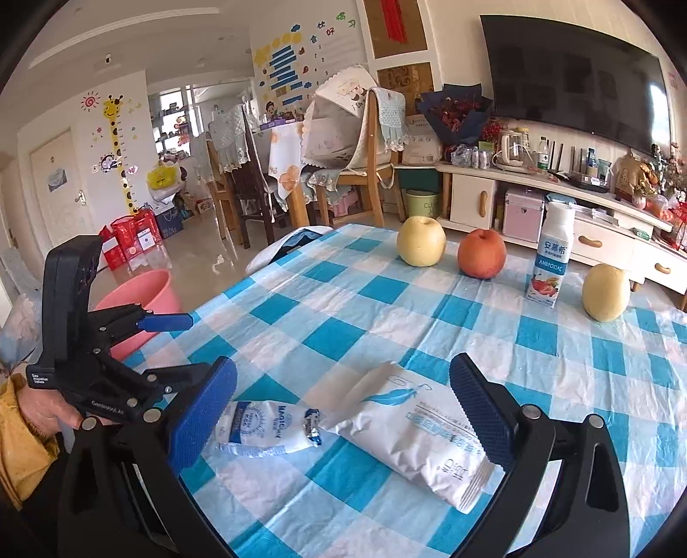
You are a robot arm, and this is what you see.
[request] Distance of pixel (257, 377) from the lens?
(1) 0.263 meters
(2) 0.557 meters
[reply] (1) 0.263 meters
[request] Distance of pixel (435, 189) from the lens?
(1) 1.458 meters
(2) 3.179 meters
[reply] (1) 1.458 meters
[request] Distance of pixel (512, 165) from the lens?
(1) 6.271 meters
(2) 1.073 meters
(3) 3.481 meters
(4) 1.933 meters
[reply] (2) 1.073 meters
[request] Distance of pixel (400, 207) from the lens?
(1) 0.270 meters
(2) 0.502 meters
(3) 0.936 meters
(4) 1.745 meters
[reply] (4) 1.745 meters
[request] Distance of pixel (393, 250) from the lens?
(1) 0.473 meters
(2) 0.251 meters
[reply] (1) 0.473 meters
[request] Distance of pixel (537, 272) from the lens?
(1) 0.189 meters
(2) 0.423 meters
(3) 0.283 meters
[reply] (3) 0.283 meters
